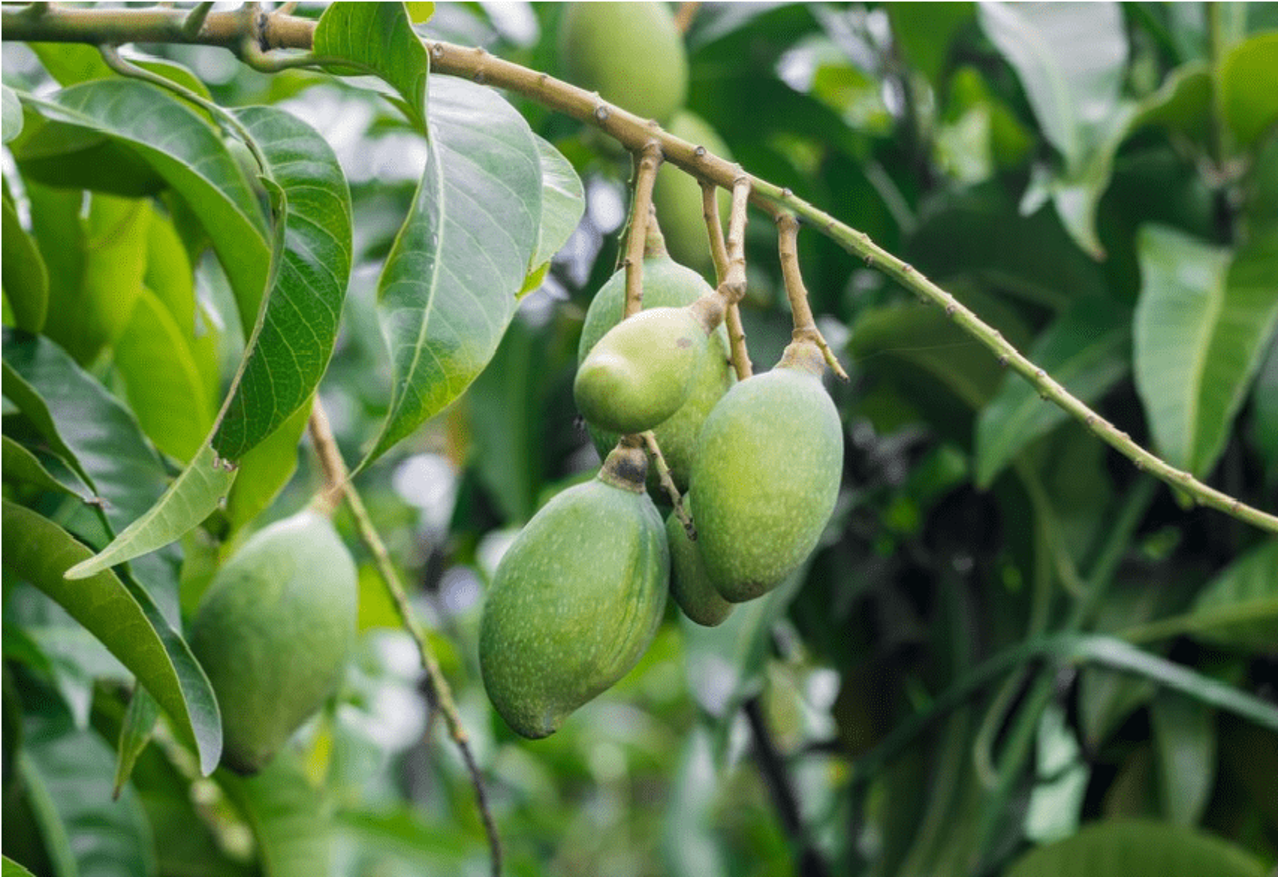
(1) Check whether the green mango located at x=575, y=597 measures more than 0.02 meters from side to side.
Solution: yes
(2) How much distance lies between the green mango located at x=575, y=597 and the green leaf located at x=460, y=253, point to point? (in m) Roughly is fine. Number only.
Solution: 0.10
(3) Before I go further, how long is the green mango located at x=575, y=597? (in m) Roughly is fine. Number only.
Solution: 0.09
